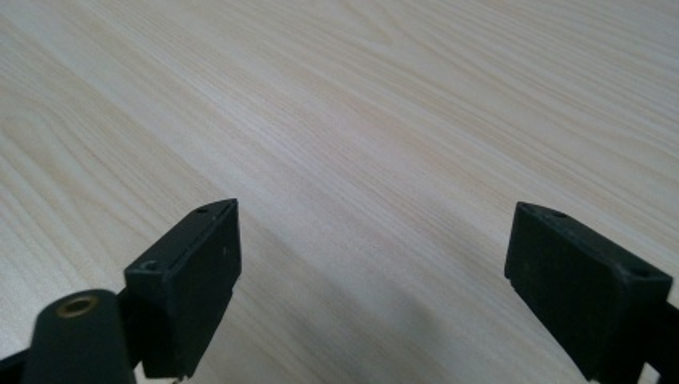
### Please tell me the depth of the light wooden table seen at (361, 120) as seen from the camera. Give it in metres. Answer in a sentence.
I'd estimate 0.171 m.

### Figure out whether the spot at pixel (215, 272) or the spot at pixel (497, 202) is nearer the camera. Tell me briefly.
Going with the spot at pixel (215, 272).

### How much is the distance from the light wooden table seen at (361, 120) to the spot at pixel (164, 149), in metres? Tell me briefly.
roughly 0.091 m

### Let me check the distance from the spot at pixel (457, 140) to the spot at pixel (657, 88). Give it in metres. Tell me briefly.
Around 0.142 m, point to point.

